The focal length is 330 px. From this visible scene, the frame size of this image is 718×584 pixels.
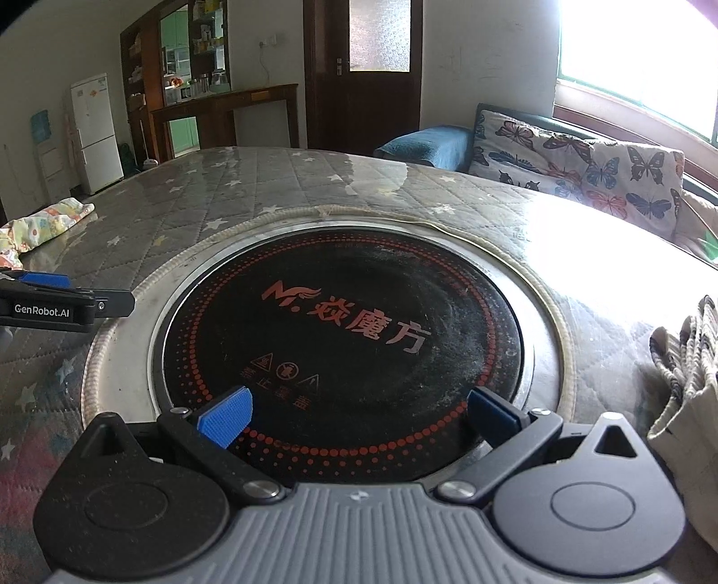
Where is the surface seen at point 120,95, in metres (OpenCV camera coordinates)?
(-3.195, -2.867, 2.853)

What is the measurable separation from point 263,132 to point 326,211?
2.525 m

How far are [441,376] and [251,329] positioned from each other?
0.115 meters

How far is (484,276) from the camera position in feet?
0.797

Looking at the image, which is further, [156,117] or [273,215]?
[156,117]

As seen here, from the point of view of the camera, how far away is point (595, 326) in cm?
19.2

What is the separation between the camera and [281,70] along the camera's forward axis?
6.442 ft

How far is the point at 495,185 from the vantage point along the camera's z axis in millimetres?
410

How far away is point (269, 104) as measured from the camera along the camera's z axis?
7.080ft

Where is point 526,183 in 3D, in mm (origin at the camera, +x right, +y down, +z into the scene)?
(742, -570, 1279)

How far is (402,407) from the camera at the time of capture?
0.513 feet

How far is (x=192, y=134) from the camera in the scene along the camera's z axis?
3415 mm

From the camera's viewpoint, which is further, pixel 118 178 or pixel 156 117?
pixel 118 178

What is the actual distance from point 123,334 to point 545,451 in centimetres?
24.5

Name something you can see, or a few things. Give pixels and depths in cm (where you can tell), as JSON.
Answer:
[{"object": "black round cooktop", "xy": [341, 333], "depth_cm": 19.6}, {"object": "checked beige cloth", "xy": [691, 360]}]

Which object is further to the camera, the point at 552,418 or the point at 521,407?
the point at 521,407

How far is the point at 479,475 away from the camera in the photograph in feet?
0.199

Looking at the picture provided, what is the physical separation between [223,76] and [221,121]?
2.764 feet
